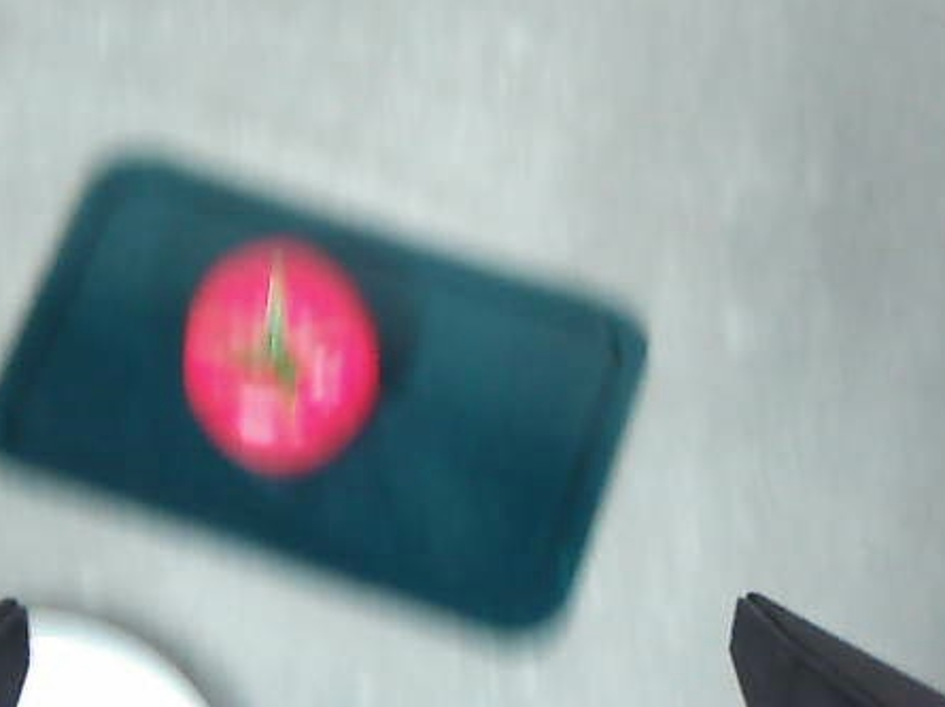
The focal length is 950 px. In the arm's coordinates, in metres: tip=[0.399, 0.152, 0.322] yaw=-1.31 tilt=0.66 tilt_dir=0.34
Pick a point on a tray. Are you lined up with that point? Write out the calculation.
Tray: at (534, 508)
Spot straight below the gripper: (415, 662)
Offset right in the picture ≈ 0.051 m
Offset up in the picture ≈ 0.064 m
Picture right, in the arm's axes = (cos(yaw), sin(yaw)) = (cos(-1.31), sin(-1.31)) = (0.258, -0.966)
Picture up, in the arm's axes = (-sin(yaw), cos(yaw)) = (0.966, 0.258)
Move = offset right · picture right + offset up · picture up = 0.051 · (0.258, -0.966) + 0.064 · (0.966, 0.258) = (0.075, -0.033) m
Goal = tip + move = (0.399, 0.152) + (0.075, -0.033) = (0.474, 0.119) m
Distance to move = √(0.075² + (-0.033)²) = 0.082 m
Lined up (within 0.02 m)? 0.082 ≥ 0.02, so no
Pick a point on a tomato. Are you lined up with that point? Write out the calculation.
Tomato: at (281, 355)
Spot straight below the gripper: (415, 662)
Offset right in the picture ≈ -0.048 m
Offset up in the picture ≈ 0.108 m
Picture right, in the arm's axes = (cos(yaw), sin(yaw)) = (cos(-1.31), sin(-1.31)) = (0.258, -0.966)
Picture up, in the arm's axes = (-sin(yaw), cos(yaw)) = (0.966, 0.258)
Move = offset right · picture right + offset up · picture up = -0.048 · (0.258, -0.966) + 0.108 · (0.966, 0.258) = (0.092, 0.074) m
Goal = tip + move = (0.399, 0.152) + (0.092, 0.074) = (0.491, 0.226) m
Distance to move = √(0.092² + 0.074²) = 0.118 m
Lined up (within 0.02 m)? 0.118 ≥ 0.02, so no
